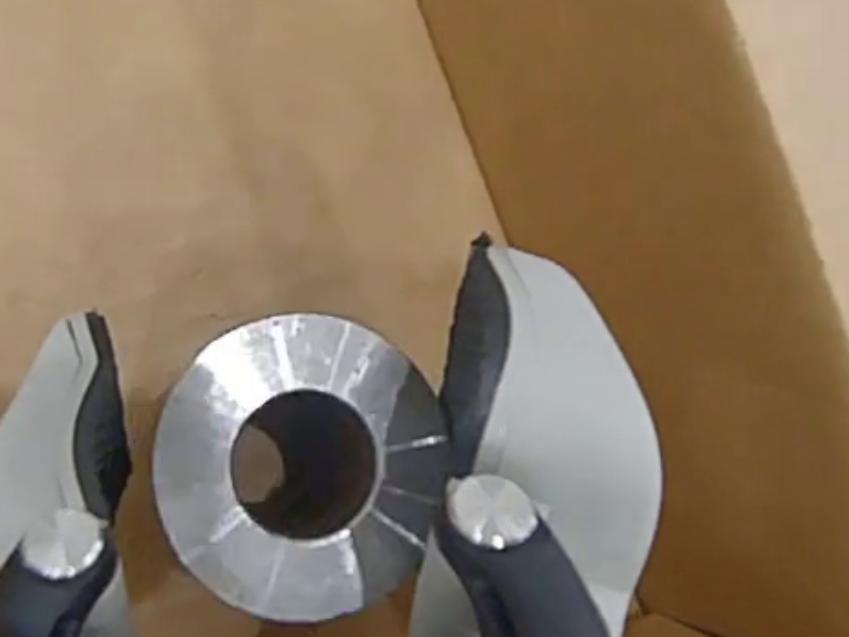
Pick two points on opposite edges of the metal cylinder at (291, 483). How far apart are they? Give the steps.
Real size ≈ 3.7 cm
Opposite edges: (252, 614), (342, 319)
Size in the image = sqrt((342 - 252)^2 + (614 - 319)^2) = 308 px
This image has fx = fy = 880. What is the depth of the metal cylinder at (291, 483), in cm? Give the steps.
Distance = focal length * real size / size in the image = 880 * 3.7 / 308 = 10.6 cm
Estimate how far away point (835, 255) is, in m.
0.109
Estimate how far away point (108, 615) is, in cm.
8.8
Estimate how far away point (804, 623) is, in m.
0.128
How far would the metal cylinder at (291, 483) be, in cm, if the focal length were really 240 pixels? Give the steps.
Distance = focal length * real size / size in the image = 240 * 3.7 / 308 = 2.9 cm
